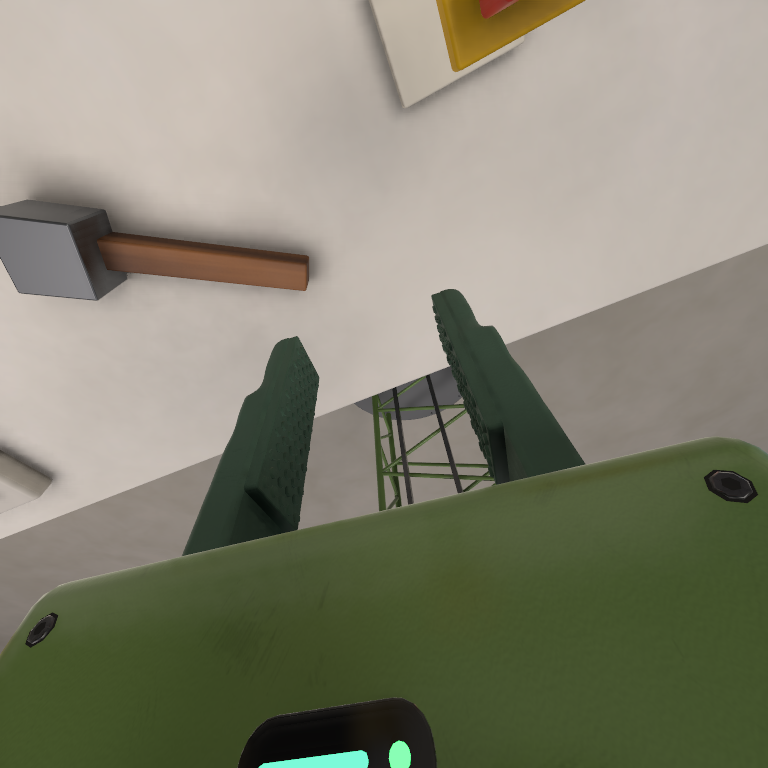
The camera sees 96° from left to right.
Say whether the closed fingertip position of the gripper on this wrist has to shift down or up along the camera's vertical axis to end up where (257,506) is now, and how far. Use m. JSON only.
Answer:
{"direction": "down", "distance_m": 0.053}

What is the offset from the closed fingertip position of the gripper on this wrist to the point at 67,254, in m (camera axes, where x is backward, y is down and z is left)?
(-0.122, -0.077, 0.240)

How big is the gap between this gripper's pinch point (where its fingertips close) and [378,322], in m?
0.24

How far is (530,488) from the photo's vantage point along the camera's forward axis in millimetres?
46

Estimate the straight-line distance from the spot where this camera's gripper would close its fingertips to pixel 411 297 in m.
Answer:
0.23

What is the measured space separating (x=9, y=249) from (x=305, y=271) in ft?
0.72

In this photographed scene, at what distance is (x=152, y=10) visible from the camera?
22.4 cm

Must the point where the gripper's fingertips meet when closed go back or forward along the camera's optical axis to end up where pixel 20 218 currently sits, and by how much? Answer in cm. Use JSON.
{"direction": "forward", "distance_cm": 10.5}

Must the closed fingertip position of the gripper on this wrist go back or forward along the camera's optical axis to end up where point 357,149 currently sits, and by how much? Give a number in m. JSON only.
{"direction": "forward", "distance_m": 0.134}

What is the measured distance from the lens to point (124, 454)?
47.5cm

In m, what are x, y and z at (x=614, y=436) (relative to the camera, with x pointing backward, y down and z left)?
(-1.840, 0.282, -1.236)

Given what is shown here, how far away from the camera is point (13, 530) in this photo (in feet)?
1.86

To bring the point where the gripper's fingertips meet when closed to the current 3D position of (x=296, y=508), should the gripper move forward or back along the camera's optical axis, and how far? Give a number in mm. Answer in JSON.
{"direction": "back", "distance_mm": 50}

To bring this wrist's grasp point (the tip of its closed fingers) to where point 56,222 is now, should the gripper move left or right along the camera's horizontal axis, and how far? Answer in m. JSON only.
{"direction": "left", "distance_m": 0.235}

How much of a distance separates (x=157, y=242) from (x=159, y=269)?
0.02m

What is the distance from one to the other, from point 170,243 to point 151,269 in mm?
28

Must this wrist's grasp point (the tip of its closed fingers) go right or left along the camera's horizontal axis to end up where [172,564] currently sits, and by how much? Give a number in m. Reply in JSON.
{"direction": "left", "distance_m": 0.027}

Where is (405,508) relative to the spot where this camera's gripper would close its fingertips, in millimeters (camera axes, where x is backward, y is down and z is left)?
(95, 42, -9)

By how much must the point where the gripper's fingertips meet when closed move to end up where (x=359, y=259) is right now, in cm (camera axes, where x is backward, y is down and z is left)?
(-18.8, -9.7, 1.8)

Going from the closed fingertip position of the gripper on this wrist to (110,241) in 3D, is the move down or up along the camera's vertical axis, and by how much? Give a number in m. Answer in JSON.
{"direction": "up", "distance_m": 0.095}
